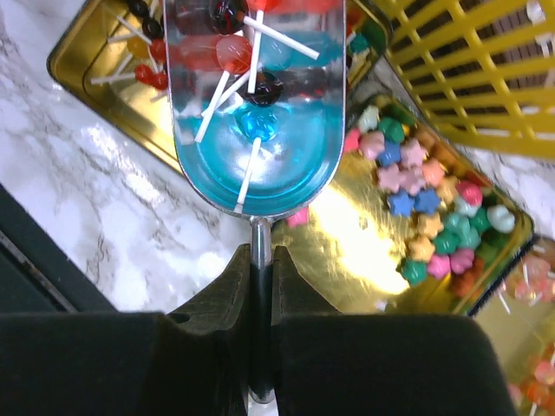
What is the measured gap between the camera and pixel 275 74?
111 mm

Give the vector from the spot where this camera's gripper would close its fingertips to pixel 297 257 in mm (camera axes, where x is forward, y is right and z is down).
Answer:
(150, 21, 22)

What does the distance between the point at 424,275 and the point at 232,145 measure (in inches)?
9.77

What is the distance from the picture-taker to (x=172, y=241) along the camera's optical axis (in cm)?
29.0

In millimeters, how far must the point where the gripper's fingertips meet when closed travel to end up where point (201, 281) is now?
167

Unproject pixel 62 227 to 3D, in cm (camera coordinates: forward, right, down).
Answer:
(27.9, -17.9, 1.5)

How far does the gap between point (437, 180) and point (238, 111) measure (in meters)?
0.23

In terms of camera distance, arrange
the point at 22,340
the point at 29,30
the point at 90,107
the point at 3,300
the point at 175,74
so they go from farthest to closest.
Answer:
the point at 3,300, the point at 29,30, the point at 90,107, the point at 175,74, the point at 22,340

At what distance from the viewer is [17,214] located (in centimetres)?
27.5

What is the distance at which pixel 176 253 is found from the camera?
29.2 cm

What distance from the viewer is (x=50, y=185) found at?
0.895ft

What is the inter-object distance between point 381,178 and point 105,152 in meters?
0.23

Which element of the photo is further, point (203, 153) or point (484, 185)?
point (484, 185)

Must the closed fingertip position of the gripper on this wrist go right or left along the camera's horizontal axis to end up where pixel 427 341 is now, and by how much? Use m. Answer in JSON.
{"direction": "right", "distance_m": 0.020}

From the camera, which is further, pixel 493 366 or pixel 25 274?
pixel 25 274

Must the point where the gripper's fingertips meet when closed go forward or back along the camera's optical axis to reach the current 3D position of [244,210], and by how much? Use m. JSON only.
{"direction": "back", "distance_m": 0.034}

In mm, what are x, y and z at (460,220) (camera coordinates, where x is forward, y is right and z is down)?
(290, 154, 9)

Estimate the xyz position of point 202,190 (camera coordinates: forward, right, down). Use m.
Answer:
(0.115, -0.026, -0.007)

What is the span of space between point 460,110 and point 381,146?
2.40 inches

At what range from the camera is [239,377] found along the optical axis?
0.06 m

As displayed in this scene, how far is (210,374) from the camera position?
0.05 meters

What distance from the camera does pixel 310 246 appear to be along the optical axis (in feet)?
0.98

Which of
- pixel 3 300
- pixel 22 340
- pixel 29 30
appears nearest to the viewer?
pixel 22 340

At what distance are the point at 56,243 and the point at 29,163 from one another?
68mm

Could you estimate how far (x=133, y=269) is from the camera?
29.0 centimetres

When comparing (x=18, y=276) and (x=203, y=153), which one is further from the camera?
(x=18, y=276)

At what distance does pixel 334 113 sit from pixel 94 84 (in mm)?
223
